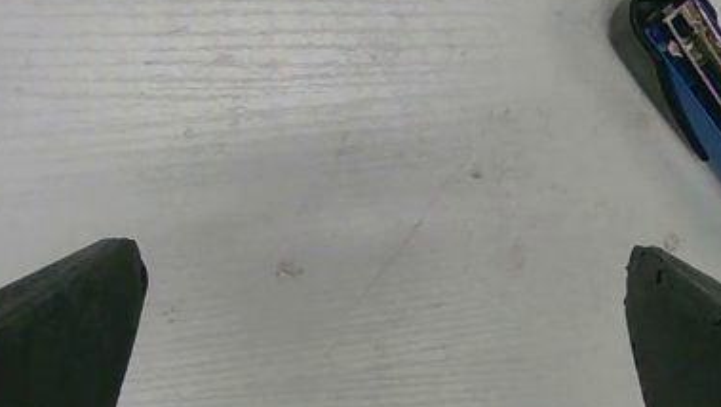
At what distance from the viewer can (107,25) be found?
0.880ft

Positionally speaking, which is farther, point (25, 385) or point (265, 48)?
point (265, 48)

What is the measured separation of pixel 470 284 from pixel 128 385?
0.120 meters

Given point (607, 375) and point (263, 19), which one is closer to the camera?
point (263, 19)

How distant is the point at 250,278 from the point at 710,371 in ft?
0.633

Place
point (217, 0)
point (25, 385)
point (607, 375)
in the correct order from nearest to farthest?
point (25, 385), point (217, 0), point (607, 375)

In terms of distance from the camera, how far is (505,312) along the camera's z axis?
28.9 centimetres

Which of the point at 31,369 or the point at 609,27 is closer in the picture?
the point at 31,369

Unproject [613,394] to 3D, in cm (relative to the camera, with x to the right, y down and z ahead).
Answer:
(9.2, 6.9, 29.6)

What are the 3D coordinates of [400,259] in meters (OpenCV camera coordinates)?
(0.014, 0.019, 0.284)

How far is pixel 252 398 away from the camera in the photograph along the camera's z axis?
284 millimetres

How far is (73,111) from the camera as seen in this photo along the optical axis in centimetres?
27.0

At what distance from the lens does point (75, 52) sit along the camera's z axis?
268mm

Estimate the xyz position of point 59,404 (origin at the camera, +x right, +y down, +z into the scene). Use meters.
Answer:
(-0.042, 0.028, 0.119)

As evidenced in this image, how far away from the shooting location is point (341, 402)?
28.7 centimetres

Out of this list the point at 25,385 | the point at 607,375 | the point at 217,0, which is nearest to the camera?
the point at 25,385

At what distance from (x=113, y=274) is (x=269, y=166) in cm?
14.2

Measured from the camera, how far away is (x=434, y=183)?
283mm

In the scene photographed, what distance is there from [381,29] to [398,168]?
47 millimetres

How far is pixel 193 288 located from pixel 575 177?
137 millimetres

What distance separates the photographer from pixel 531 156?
285mm

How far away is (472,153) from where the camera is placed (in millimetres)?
283

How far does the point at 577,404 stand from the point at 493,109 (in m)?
0.110
